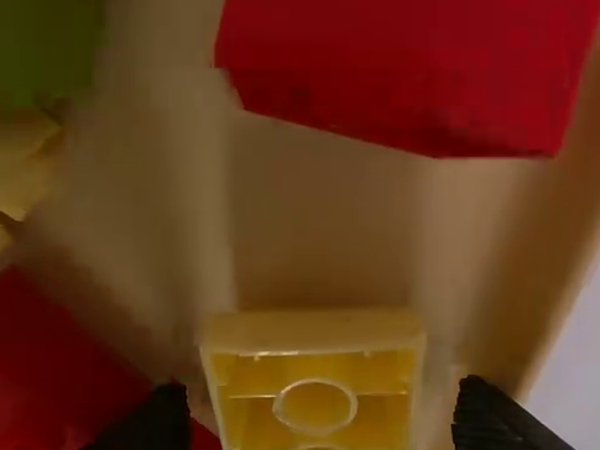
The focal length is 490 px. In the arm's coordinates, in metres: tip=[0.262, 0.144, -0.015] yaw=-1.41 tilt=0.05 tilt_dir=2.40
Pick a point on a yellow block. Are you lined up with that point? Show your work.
Yellow block: at (317, 411)
Spot straight below the gripper: (323, 406)
Gap right in the picture ≈ -0.001 m
Gap up in the picture ≈ 0.001 m
Picture right, in the arm's axes = (cos(yaw), sin(yaw)) = (cos(-1.41), sin(-1.41)) = (0.160, -0.987)
Picture up, in the arm's axes = (-sin(yaw), cos(yaw)) = (0.987, 0.160)
Move = gap right · picture right + gap up · picture up = -0.001 · (0.160, -0.987) + 0.001 · (0.987, 0.160) = (0.001, 0.001) m
Target = tip + move = (0.262, 0.144) + (0.001, 0.001) = (0.263, 0.145) m
Distance to move = √(0.001² + 0.001²) = 0.001 m
Lined up (within 0.02 m)? 0.001 < 0.02, so yes
